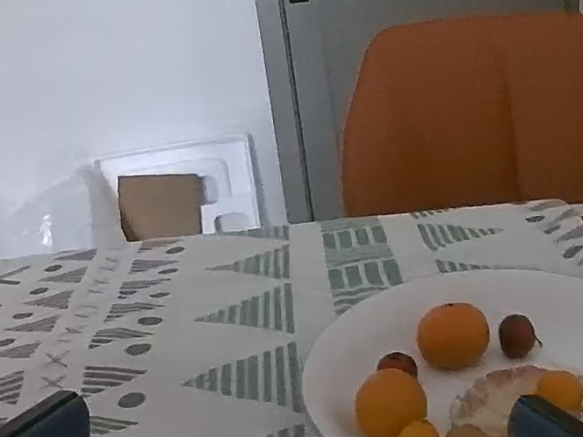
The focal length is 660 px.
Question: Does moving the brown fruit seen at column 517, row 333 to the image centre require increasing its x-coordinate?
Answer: no

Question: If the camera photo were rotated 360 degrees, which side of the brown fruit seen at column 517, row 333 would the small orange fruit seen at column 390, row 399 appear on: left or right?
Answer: left

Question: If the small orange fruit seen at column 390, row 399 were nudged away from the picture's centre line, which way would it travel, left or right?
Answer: right

